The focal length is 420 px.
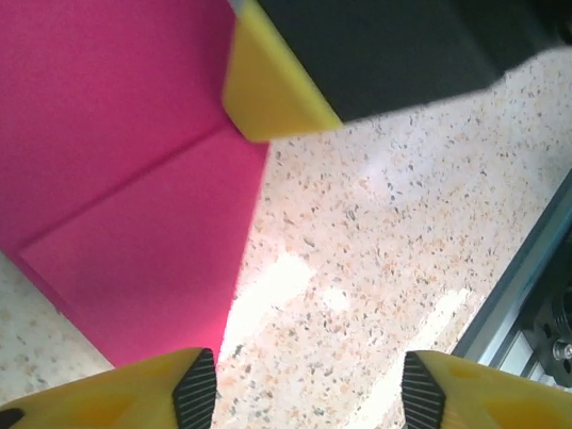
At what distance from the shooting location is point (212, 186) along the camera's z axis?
14.1 cm

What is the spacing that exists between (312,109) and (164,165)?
0.062 meters

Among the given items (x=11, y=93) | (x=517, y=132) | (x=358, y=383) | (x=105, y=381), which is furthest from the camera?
(x=517, y=132)

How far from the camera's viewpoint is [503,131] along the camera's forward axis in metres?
0.254

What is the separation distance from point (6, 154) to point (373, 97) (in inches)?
4.16

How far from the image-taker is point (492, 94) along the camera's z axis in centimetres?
25.0

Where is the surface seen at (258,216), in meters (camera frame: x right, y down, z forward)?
(-0.011, 0.001, 0.174)

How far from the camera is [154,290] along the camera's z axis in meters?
0.136

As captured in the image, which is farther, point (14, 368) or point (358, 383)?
point (358, 383)

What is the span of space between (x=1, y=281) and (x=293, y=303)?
0.105 metres

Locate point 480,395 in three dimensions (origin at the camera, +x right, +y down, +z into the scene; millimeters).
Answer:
(32, 30, 66)

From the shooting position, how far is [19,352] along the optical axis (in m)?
0.132

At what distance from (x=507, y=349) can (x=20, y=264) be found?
0.260 metres

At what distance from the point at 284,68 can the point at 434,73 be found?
0.105ft

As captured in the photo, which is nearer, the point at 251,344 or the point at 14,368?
the point at 14,368

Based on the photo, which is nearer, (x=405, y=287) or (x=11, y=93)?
(x=11, y=93)

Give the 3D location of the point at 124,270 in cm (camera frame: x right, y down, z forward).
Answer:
(-5.1, 1.8, 13.3)

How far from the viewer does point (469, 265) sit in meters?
0.235

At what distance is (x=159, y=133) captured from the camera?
13.6 cm

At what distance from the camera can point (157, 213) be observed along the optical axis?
0.447 ft

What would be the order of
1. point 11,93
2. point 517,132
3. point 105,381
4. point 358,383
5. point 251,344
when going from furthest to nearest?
point 517,132 → point 358,383 → point 251,344 → point 11,93 → point 105,381

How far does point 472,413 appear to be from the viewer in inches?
2.39

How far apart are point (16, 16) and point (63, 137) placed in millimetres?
36
